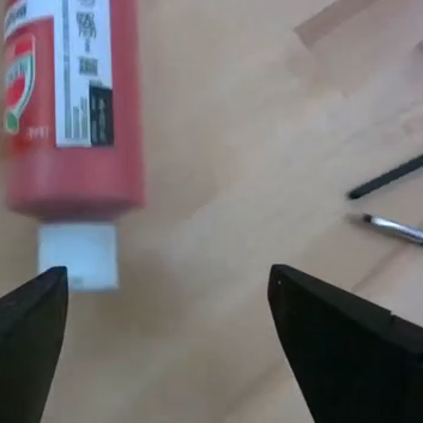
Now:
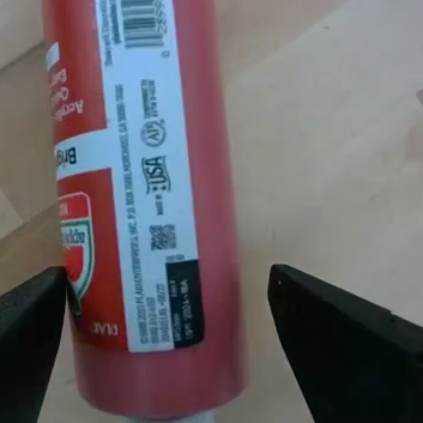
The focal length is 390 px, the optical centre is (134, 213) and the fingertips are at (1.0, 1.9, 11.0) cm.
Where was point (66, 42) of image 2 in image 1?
out of view
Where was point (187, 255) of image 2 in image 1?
[105, 82]
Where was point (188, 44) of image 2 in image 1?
out of view
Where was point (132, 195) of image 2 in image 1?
[68, 36]
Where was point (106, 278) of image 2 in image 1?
[42, 94]
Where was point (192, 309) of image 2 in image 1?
[106, 121]
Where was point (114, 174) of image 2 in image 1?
[55, 19]
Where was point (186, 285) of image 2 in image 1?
[103, 102]
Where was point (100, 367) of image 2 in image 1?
[29, 167]
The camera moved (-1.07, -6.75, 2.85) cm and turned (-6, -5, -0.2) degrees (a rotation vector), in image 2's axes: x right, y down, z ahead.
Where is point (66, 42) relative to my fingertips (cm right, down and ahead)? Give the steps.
Same point in image 1: out of view, so can't triangulate
Depth ≈ 9.5 cm
Right of the camera = (x − centre x) × depth ÷ focal length = (66 − 134) × 9.5 ÷ 390 = -1.7 cm
Down from the camera = (y − centre y) × depth ÷ focal length = (42 − 213) × 9.5 ÷ 390 = -4.2 cm
Offset = (right, down, depth) − fingertips = (-1.7, -4.2, 9.5) − (1.0, 1.9, 11.0) = (-2.7, -6.1, -1.5) cm
Would the fingertips close on that exact spot? no
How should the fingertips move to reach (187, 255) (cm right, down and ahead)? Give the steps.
Same point in image 1: (105, 82)
Lens distortion: small
Corrected for the turn = (105, 82) rotated by (6, 5, 0.2) degrees = (139, 35)
Parallax in y = 35 − 255 = -220 px
Pixels from centre = 35 − 213 = -178 px
Depth = (focal length × move down − pixels from centre × move ahead) ÷ parallax = (390 × (-6.75) − (-178) × 2.85) ÷ (-220) = (-2632.5 − (-507.3)) ÷ (-220) = -2125.2 ÷ (-220) = 9.7 cm
Right of the camera = (x − centre x) × depth ÷ focal length = (187 − 134) × 9.7 ÷ 390 = 1.3 cm
Down from the camera = (y − centre y) × depth ÷ focal length = (255 − 213) × 9.7 ÷ 390 = 1.0 cm
Offset = (right, down, depth) − fingertips = (1.3, 1.0, 9.7) − (1.0, 1.9, 11.0) = (0.3, -0.9, -1.3) cm
Would the fingertips close on that exact spot? maybe
